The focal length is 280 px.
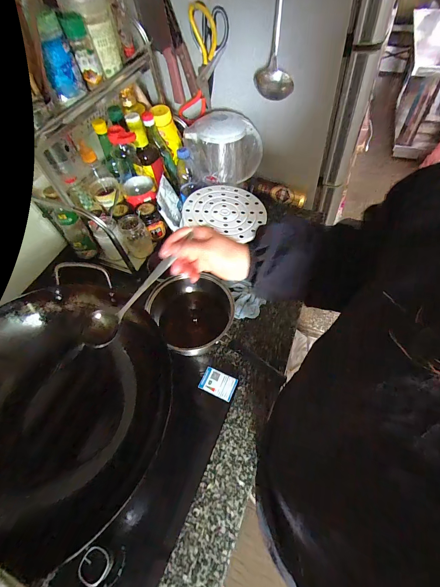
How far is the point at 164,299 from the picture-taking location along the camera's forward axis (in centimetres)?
65.0

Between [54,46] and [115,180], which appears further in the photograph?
[115,180]

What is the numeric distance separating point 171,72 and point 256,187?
1.274 ft

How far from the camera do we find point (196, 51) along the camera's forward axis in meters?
0.66

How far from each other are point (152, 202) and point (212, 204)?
0.528 ft

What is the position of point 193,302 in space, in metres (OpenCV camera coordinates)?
(-0.065, 0.020, 0.661)

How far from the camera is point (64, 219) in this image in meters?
0.62

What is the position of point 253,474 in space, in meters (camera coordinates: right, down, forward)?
(0.058, 0.315, 0.492)

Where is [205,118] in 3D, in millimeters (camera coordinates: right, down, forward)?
(-37, -470, 720)

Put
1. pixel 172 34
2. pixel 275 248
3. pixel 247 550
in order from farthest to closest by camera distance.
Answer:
pixel 247 550 > pixel 172 34 > pixel 275 248

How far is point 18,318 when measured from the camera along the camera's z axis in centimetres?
44.0

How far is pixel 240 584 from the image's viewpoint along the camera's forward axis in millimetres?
1047

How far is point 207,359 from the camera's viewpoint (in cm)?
60.4

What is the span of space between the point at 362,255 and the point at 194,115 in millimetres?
695

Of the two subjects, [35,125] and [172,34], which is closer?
[35,125]

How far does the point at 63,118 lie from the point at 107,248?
294mm

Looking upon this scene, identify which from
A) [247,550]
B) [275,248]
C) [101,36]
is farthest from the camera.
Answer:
[247,550]

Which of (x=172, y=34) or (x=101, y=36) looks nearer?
(x=101, y=36)

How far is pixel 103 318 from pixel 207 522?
1.230 ft

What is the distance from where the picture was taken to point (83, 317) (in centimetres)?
54.4

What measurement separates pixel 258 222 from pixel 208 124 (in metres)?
0.29

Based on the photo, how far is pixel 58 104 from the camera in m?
0.50

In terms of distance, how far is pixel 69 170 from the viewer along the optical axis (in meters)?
0.54
